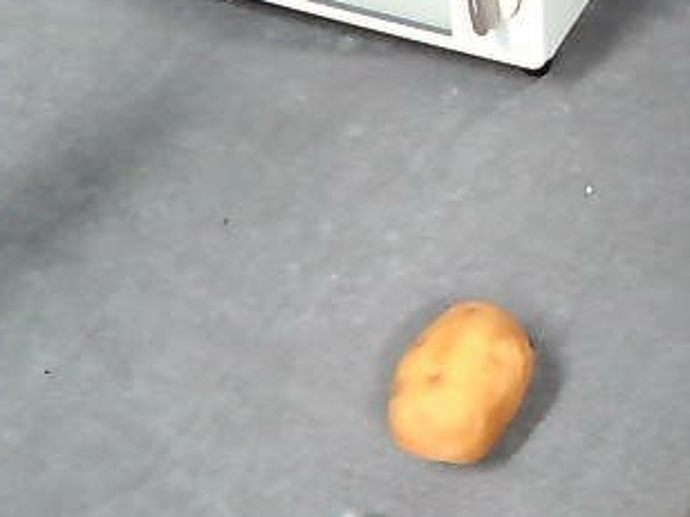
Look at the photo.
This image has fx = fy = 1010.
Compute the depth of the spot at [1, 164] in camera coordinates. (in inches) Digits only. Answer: 28.1
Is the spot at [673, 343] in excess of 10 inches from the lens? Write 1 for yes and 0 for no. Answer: 1
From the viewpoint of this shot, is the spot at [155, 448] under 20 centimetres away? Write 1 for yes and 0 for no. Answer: 0
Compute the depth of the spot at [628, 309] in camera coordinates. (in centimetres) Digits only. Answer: 54.9
